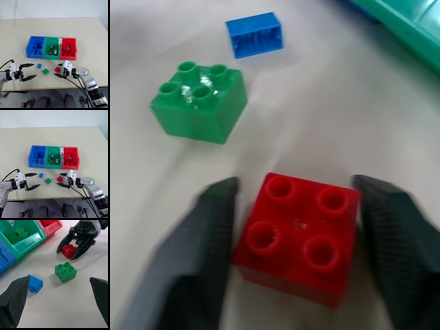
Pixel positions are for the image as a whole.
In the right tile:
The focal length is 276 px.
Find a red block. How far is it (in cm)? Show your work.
Position in the image: (301, 236)
Endpoints: (285, 292), (309, 181)
Apparent size = sqrt((309 - 285)^2 + (292 - 181)^2) = 114 px
Physical size ≈ 3.5 cm
Depth = focal length * physical size / apparent size = 276 * 3.5 / 114 = 8.5 cm
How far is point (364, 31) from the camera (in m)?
0.178
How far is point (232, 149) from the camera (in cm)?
12.7
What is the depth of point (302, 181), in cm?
9.0
